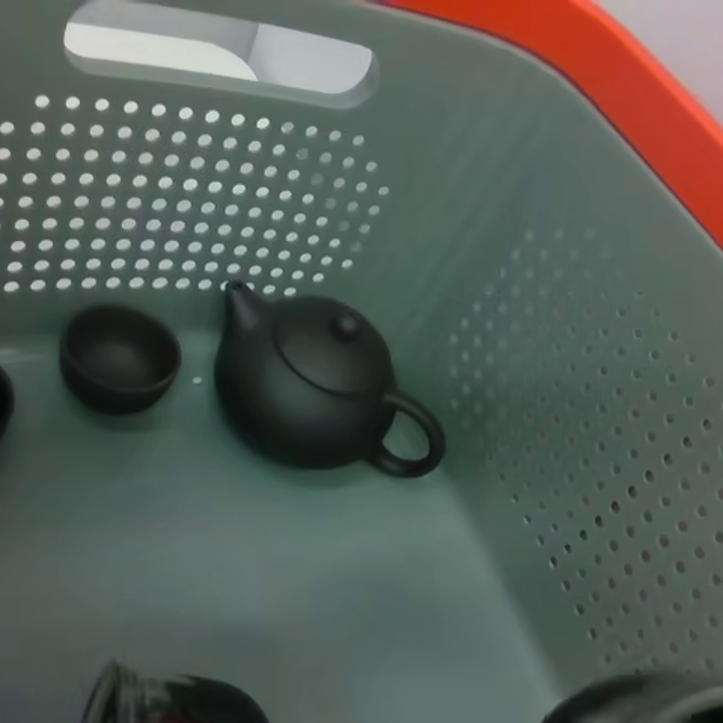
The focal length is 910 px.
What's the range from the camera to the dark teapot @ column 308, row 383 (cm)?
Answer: 37.0 cm
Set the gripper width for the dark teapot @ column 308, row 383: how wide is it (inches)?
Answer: 3.2 in
